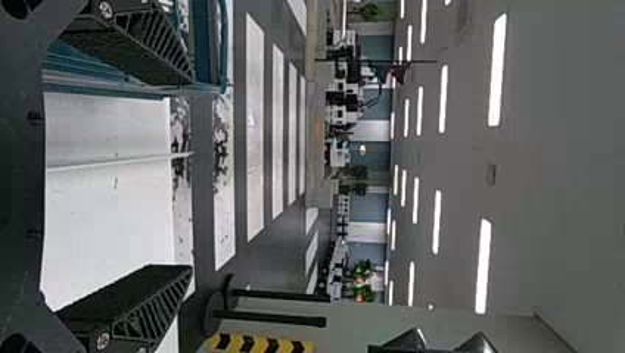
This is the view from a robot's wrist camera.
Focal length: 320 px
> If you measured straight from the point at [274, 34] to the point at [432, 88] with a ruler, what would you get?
4.360 m
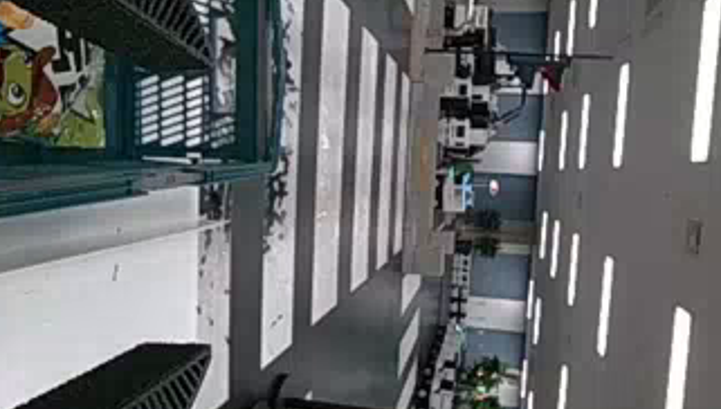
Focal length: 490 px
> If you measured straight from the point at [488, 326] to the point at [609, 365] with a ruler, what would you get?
8.602 m
